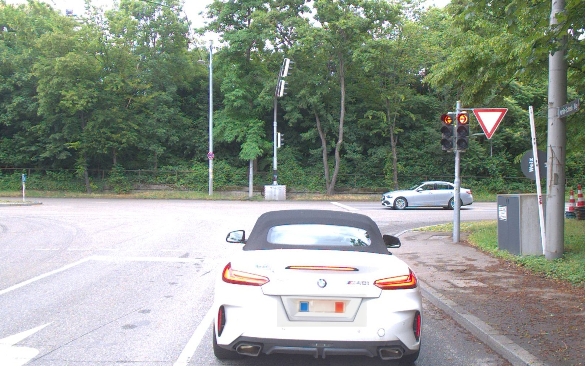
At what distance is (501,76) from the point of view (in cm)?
1588

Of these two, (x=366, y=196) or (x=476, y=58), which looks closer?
(x=476, y=58)

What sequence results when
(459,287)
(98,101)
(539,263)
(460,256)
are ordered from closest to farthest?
(459,287) < (539,263) < (460,256) < (98,101)

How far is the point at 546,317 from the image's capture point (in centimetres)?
672

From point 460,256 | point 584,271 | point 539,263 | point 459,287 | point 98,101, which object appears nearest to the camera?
point 459,287

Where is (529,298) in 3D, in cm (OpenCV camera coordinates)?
(324, 149, 790)

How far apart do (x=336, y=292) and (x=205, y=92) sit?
41755 mm

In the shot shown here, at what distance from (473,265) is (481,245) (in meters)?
3.01

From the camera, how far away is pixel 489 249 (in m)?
13.3

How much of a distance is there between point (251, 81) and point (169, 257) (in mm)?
29749

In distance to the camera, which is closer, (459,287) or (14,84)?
(459,287)

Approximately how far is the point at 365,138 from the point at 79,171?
19.9 metres

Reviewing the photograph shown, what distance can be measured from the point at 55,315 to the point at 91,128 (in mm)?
32761

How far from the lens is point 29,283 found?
8.97 m

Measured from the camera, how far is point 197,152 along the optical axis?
43093mm

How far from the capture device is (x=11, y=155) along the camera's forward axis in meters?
40.9

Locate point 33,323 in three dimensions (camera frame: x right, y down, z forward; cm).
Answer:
(-285, 147, 652)

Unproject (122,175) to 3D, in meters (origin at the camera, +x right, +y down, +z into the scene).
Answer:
(-12.16, -0.47, 42.42)

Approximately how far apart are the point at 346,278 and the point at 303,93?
114ft

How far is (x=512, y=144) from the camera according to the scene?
41.4 metres

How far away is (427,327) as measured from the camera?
4708mm

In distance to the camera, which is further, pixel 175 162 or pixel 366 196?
pixel 175 162

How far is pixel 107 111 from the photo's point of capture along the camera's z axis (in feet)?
128
